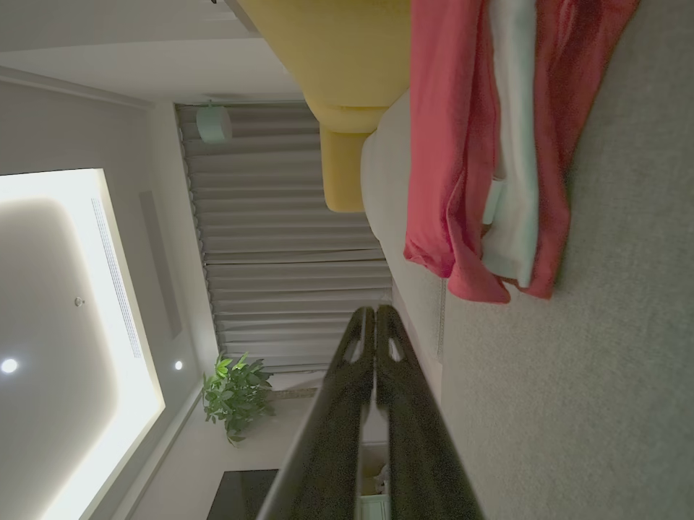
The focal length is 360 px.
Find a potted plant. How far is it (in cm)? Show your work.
Position in the image: (238, 387)
Opposite edges: (203, 402), (266, 396)
Apparent size = sqrt((266 - 203)^2 + (402 - 396)^2) = 63 px
Real size ≈ 58.0 cm
Distance = focal length * real size / apparent size = 360 * 58.0 / 63 = 331.4 cm
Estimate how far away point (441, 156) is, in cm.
18.4
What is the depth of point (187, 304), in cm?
378.2
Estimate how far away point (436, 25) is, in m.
0.188
